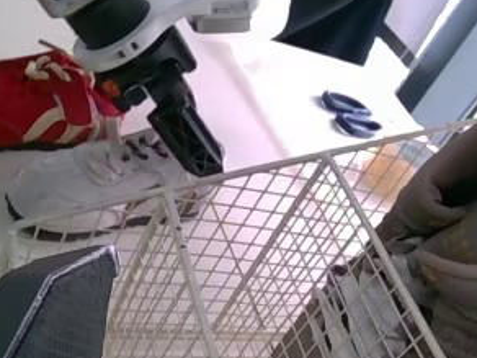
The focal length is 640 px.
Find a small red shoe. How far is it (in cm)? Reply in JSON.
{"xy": [38, 103], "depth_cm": 44.6}
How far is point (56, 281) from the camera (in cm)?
7.9
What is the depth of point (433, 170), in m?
0.239
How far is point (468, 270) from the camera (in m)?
0.219
